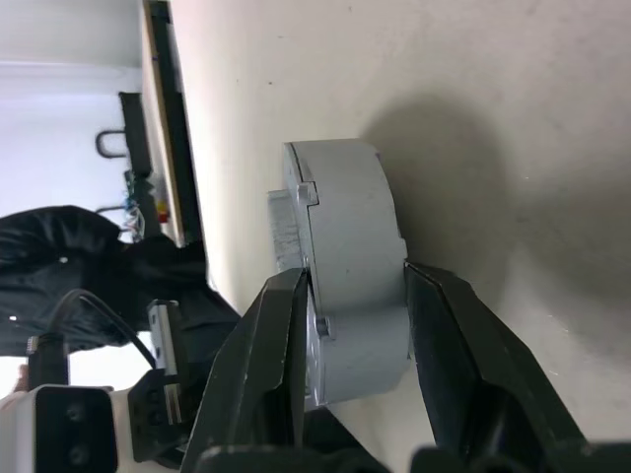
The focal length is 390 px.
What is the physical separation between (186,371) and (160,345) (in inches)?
0.98

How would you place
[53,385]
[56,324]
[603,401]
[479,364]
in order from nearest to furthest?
[479,364], [603,401], [53,385], [56,324]

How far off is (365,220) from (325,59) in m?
0.108

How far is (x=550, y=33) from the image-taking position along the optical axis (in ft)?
0.273

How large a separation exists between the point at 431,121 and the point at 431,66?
0.016 meters

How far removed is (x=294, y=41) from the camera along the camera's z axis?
7.93 inches

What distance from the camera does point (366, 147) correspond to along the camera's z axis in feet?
0.355

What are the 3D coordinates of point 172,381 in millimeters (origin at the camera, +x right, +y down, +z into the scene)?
(-67, 68, 183)

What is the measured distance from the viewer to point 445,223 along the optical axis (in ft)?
0.390

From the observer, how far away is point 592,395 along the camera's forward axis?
89mm

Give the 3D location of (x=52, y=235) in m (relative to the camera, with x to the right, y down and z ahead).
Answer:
(-0.657, -0.010, 0.960)

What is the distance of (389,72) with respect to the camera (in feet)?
0.437

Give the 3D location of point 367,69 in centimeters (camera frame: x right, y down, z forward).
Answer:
(2.0, -6.3, 14.5)

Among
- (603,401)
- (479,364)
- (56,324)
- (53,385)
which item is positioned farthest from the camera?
(56,324)

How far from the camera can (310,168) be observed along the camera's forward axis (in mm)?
102

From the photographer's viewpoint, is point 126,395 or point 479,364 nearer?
point 479,364

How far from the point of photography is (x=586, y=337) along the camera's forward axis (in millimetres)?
88

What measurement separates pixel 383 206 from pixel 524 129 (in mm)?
38

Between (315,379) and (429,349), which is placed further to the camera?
(315,379)

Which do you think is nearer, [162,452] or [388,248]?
[388,248]

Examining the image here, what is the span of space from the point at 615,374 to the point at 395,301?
49mm

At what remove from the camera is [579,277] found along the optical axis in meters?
0.086
